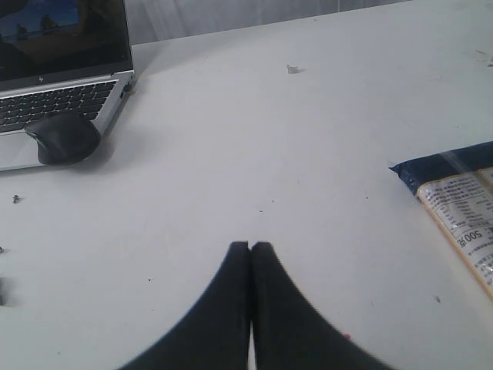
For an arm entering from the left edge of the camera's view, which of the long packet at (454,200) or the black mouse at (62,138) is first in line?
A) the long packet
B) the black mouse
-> B)
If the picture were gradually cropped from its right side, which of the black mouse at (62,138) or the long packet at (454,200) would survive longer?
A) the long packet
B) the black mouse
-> B)
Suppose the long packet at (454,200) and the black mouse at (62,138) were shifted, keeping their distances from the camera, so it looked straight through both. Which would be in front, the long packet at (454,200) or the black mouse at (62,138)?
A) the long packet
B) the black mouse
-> A)
